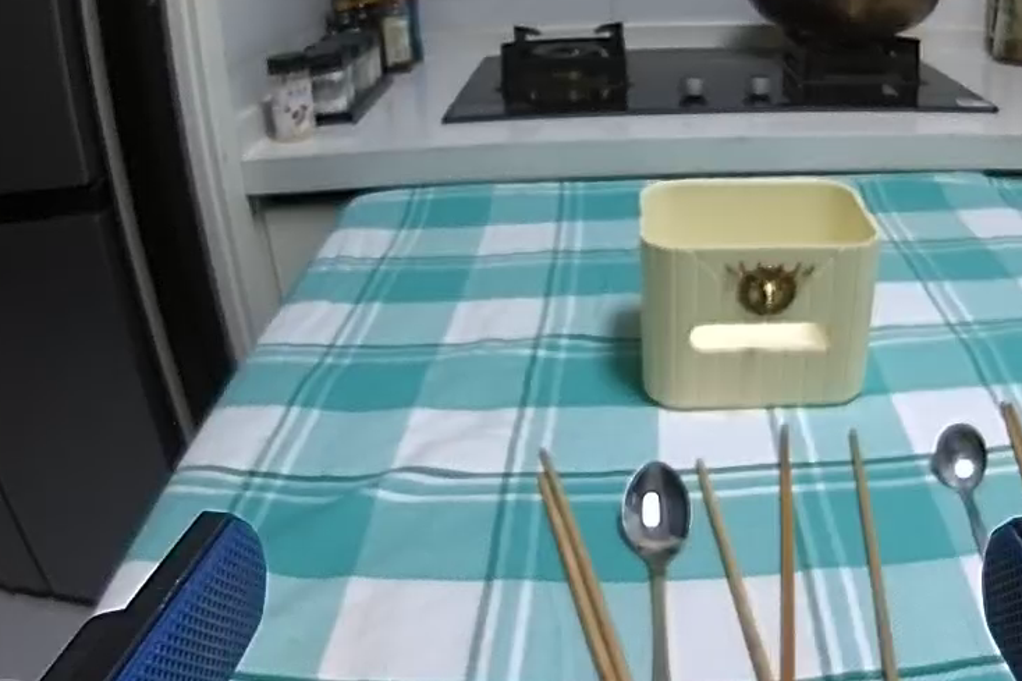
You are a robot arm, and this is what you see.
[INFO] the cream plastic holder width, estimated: 15.3 centimetres.
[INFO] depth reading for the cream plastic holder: 54.6 centimetres.
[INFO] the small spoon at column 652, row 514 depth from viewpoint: 47.5 centimetres.
